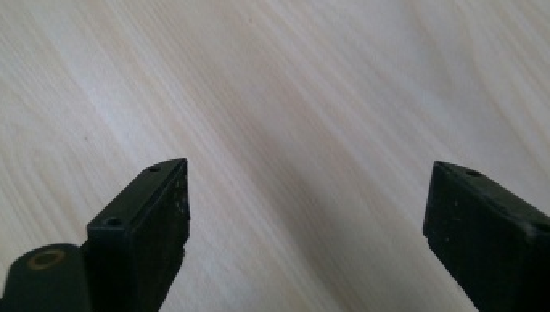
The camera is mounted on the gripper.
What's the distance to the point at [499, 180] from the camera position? 149 millimetres
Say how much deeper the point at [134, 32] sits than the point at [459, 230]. 80 millimetres
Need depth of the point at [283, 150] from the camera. 155 millimetres
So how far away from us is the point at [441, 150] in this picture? 151 millimetres
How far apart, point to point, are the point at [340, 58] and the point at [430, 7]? 46 millimetres
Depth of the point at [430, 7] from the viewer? 155 millimetres
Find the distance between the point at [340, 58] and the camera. 156 millimetres
